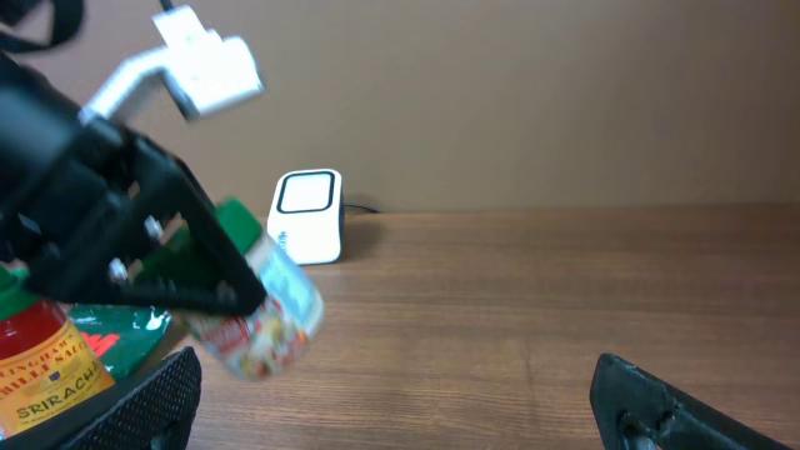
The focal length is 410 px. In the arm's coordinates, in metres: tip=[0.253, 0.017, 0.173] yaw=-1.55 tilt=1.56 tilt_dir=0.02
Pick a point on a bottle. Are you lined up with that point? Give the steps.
Bottle: at (54, 374)
Where the gripper would land if lowered straight down: below the image
Gap right in the image ≈ -0.199 m
Gap up in the image ≈ 0.096 m
Image right, in the arm's axes = (cos(yaw), sin(yaw)) = (cos(-1.55), sin(-1.55)) = (0.021, -1.000)
Image up, in the arm's axes = (-sin(yaw), cos(yaw)) = (1.000, 0.021)
Move = gap right * image right + gap up * image up = -0.199 * (0.021, -1.000) + 0.096 * (1.000, 0.021) = (0.092, 0.201) m
New position = tip + move = (0.253, 0.017) + (0.092, 0.201) = (0.345, 0.218) m
Length of the move = sqrt(0.092^2 + 0.201^2) = 0.221 m
Lined up (within 0.02 m)? 0.221 >= 0.02, so no
